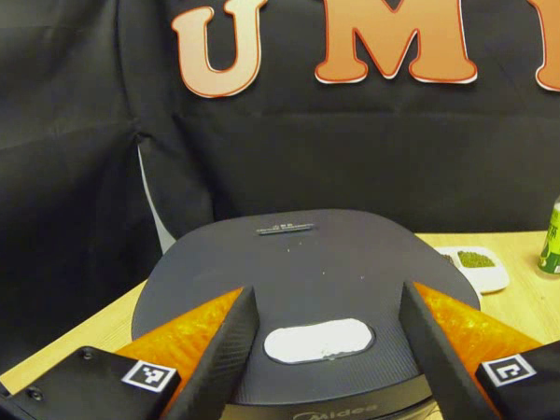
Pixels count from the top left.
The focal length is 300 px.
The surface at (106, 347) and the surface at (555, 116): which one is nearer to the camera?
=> The surface at (106, 347)
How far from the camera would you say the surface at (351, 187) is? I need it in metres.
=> 0.697 m
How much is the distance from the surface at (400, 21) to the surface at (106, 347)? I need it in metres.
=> 0.873 m
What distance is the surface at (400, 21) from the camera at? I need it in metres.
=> 0.470 m
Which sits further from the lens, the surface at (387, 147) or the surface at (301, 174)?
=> The surface at (301, 174)
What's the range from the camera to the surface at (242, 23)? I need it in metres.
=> 0.608 m
